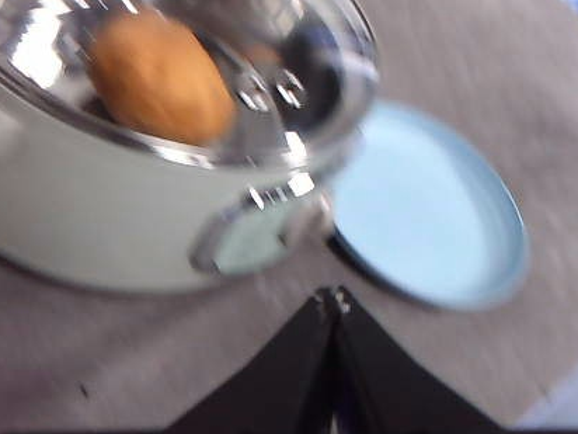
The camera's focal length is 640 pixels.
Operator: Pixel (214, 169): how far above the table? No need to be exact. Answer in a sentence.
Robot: Pixel (214, 169) is 133 millimetres above the table.
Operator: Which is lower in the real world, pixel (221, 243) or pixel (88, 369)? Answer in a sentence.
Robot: The one that's lower is pixel (88, 369).
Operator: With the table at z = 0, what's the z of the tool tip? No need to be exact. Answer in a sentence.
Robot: The fingertips are 234 millimetres off the table.
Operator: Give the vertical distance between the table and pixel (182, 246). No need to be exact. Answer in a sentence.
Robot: Relative to the table, the height of pixel (182, 246) is 74 millimetres.
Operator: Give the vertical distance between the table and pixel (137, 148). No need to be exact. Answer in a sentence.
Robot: Pixel (137, 148) is 134 millimetres above the table.
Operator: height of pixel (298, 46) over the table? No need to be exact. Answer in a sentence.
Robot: Relative to the table, the height of pixel (298, 46) is 101 millimetres.
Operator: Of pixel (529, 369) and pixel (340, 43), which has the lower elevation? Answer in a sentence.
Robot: Of pixel (529, 369) and pixel (340, 43), pixel (529, 369) is lower.
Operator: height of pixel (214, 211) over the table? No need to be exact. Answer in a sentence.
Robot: Measured up from the table, pixel (214, 211) is at 106 millimetres.
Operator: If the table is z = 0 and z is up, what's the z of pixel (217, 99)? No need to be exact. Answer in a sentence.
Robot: Relative to the table, the height of pixel (217, 99) is 97 millimetres.
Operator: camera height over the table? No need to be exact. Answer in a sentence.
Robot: The camera is 338 millimetres above the table.
